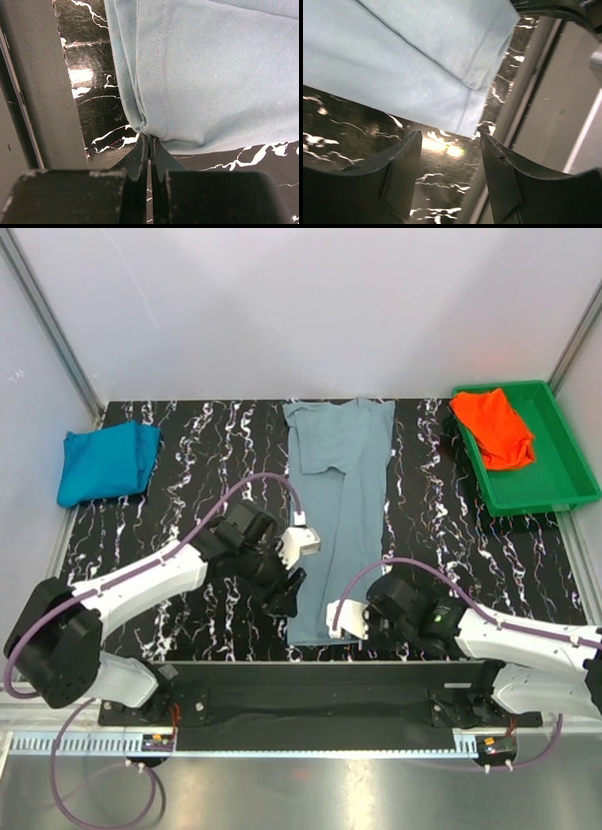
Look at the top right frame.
<question>What left-right shift would put the TCP in line with the metal rail near (519, 112)? No need to be exact. Tell me briefly.</question>
<answer>10 cm right, roughly.</answer>
<question>If the gripper moves 5.2 cm in the direction it points, is it still short of the metal rail near (519, 112), or not? True or false?</question>
<answer>true</answer>
